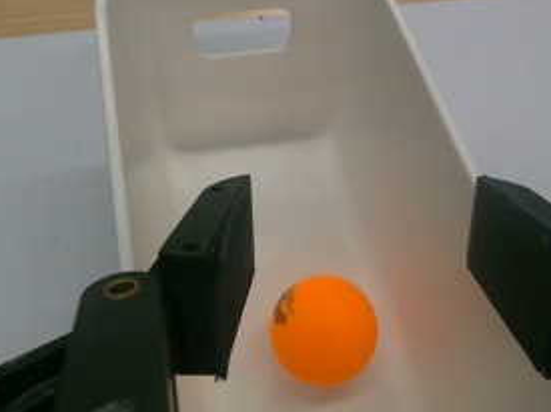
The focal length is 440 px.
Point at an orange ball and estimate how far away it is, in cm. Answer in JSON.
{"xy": [325, 329], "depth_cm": 16.3}
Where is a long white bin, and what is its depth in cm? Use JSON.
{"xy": [143, 85], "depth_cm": 18.0}
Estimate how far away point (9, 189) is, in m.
0.216
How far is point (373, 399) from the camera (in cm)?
18.5
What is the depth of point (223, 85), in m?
0.199
